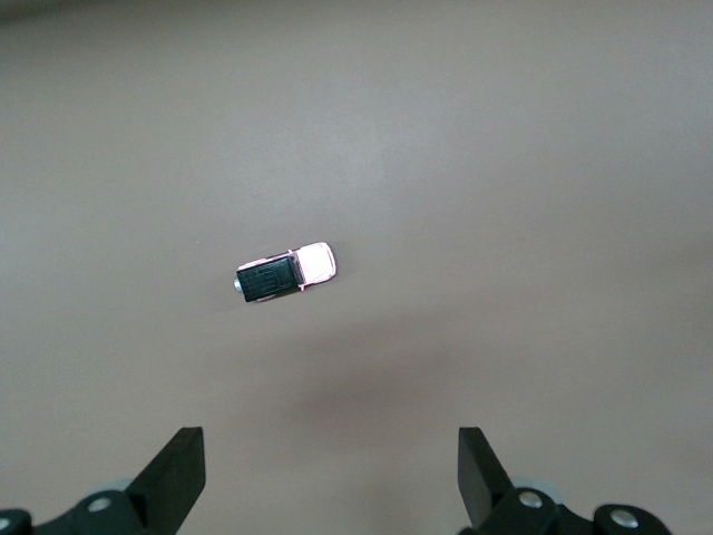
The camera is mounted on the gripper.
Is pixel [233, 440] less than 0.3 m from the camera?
no

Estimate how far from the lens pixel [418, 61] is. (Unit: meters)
0.562 m

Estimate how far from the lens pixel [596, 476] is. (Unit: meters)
0.634 m

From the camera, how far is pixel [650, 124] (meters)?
0.576 m

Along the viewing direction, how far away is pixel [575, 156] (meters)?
0.580 m

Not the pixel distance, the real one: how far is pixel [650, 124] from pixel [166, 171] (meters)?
0.652 m

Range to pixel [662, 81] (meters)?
0.569 m

